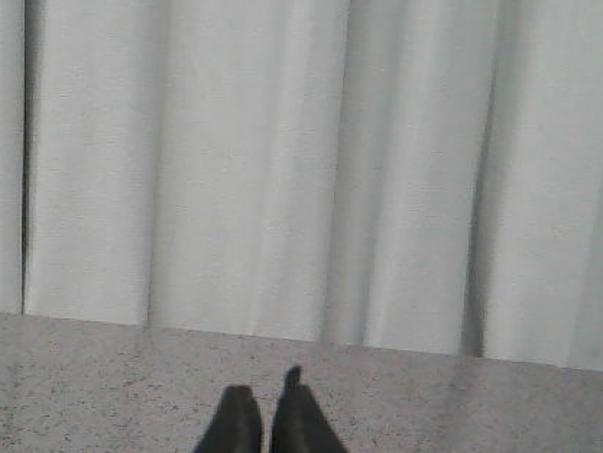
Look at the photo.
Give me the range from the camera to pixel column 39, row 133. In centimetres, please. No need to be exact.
Depth: 57 centimetres.

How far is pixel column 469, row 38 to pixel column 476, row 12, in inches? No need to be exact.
Close to 1 inch.

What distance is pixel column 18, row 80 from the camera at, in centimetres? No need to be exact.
Looks like 56 centimetres.

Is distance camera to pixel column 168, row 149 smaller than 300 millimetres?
Nope.

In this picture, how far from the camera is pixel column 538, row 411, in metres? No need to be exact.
Depth: 0.56 metres.

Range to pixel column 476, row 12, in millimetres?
Estimated at 624 millimetres.

